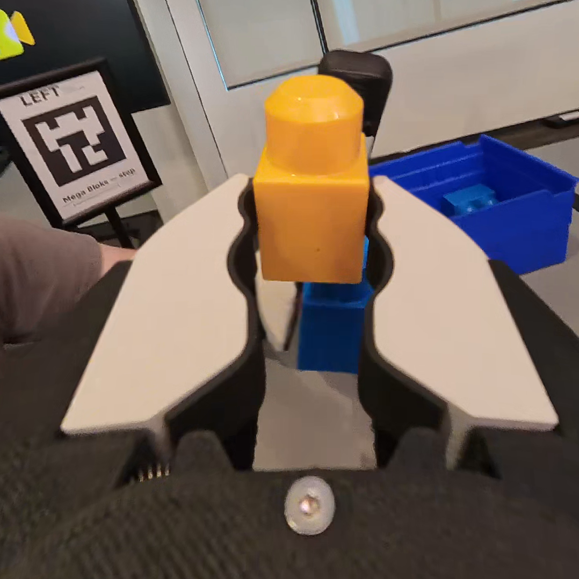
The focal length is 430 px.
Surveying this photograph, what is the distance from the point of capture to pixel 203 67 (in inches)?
104.07

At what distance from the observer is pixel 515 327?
7.8cm

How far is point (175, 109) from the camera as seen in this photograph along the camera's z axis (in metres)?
2.632

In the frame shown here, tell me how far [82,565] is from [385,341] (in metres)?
0.049

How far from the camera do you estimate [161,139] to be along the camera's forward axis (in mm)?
2721

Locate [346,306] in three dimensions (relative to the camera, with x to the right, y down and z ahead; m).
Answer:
(0.023, 0.005, 0.171)

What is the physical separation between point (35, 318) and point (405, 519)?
47.3 cm

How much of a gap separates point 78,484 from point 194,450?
0.015 meters

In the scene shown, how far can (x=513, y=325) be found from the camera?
0.079 meters

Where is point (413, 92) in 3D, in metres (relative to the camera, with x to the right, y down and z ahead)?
(0.833, -1.326, 2.643)

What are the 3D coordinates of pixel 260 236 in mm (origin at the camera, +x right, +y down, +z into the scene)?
(-8, -16, 122)

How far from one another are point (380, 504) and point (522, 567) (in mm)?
15

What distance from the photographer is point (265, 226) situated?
11.9cm

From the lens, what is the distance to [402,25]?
2.485 meters

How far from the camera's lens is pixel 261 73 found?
2702mm

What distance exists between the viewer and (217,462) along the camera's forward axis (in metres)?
0.064
